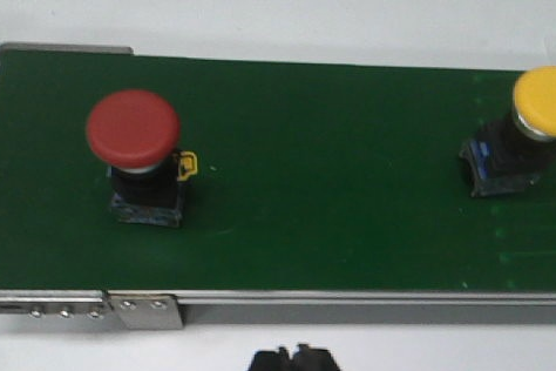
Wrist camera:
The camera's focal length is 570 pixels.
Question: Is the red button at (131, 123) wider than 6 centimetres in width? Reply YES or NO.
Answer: NO

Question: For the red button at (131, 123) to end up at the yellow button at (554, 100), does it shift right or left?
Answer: right

